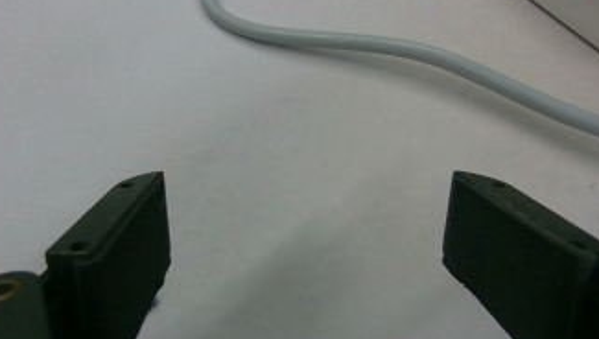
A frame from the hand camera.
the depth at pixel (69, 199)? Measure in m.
0.152 metres
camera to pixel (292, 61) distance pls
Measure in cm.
18.2 centimetres
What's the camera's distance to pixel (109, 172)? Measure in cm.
15.8 centimetres
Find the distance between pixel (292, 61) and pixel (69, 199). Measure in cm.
11.0 centimetres
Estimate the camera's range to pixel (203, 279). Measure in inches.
5.4 inches
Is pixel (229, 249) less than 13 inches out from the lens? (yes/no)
yes
